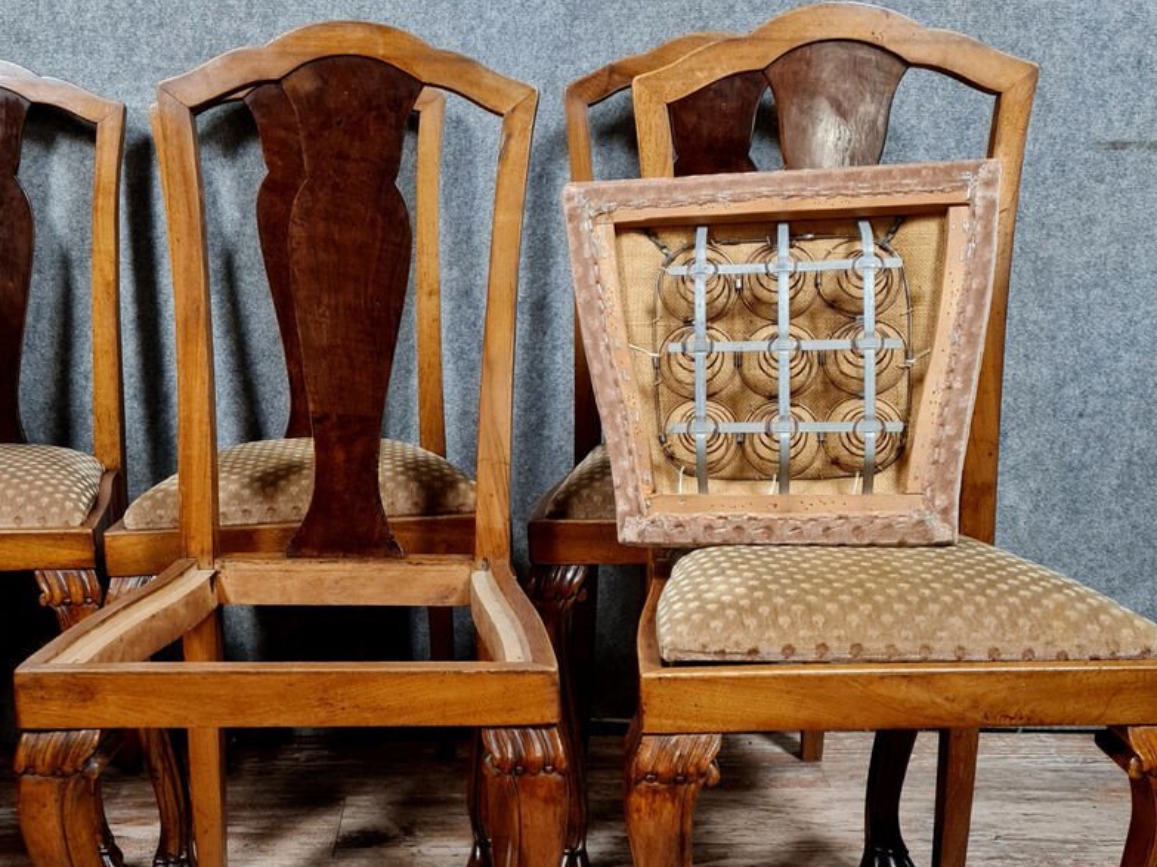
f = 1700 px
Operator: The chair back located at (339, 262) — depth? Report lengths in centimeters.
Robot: about 170.7 cm
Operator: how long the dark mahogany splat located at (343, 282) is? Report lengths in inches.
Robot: about 19.7 in
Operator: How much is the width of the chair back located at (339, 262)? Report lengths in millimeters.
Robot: about 346 mm
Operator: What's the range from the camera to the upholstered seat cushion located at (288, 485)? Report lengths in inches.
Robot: about 76.8 in
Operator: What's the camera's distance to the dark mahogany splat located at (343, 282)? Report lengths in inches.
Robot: about 67.5 in
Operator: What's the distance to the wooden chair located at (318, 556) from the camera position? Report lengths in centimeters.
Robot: about 177.8 cm
